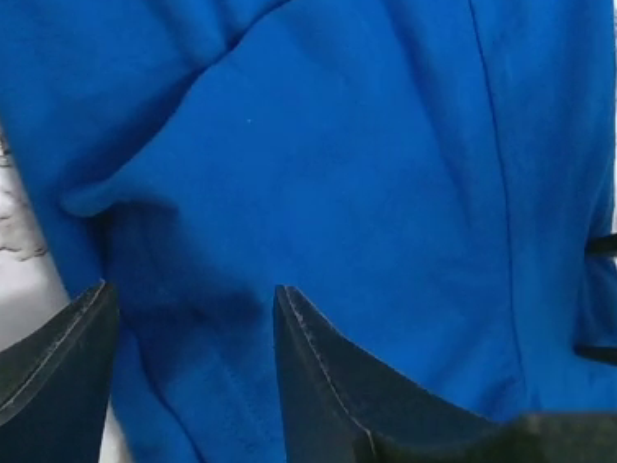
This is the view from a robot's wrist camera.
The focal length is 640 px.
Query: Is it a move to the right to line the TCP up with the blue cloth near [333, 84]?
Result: yes
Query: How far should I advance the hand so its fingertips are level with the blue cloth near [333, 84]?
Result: 72 millimetres more.
